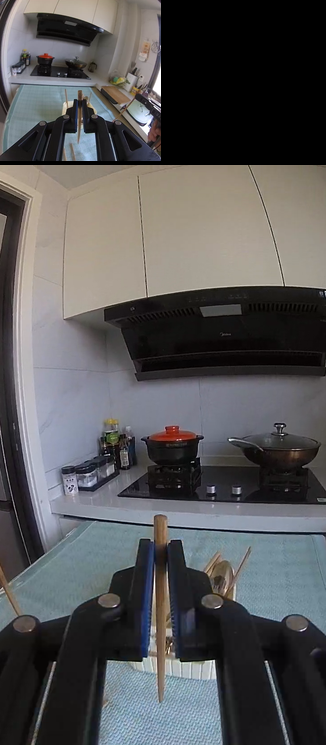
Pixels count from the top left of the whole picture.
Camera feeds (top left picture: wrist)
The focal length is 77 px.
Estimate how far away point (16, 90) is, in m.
0.60
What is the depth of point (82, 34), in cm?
96.8
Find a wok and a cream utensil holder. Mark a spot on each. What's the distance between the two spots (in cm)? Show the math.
Wok: at (76, 63), depth ~ 91.2 cm
Cream utensil holder: at (65, 106), depth ~ 37.0 cm
Gap across the image ~ 34.6 cm
Depth gap = 91.2 - 37.0 = 54.2 cm
Total distance = sqrt(gap across the image**2 + depth gap**2) = sqrt(34.6**2 + 54.2**2) = 64.3 cm
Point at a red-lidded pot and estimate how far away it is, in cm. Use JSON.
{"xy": [45, 59], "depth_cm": 80.7}
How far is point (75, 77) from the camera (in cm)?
92.5
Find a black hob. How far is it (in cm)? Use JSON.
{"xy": [60, 73], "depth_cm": 93.1}
